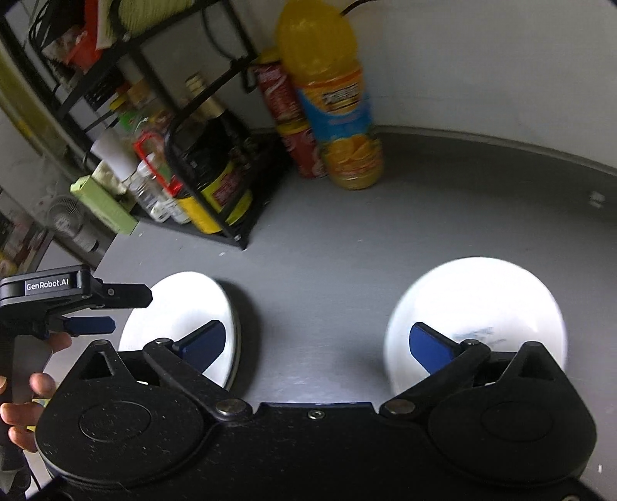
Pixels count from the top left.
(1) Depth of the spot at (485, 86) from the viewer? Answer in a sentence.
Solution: The photo places the spot at (485, 86) at a depth of 24.0 cm.
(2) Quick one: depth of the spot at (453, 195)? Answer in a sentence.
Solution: Measured from the camera, the spot at (453, 195) is 32.3 cm away.
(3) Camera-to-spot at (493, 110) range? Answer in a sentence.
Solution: In this image, the depth of the spot at (493, 110) is roughly 26.0 cm.
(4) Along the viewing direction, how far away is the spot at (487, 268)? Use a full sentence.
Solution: The camera's distance to the spot at (487, 268) comes out to 23.5 cm.
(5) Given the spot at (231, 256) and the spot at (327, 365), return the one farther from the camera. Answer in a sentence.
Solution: Out of the spot at (231, 256) and the spot at (327, 365), the one further from the camera is the spot at (231, 256).
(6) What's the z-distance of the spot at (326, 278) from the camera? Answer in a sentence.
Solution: The z-distance from the camera to the spot at (326, 278) is 32.0 cm.
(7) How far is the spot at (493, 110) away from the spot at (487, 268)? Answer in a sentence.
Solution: The distance from the spot at (493, 110) to the spot at (487, 268) is 19.4 cm.
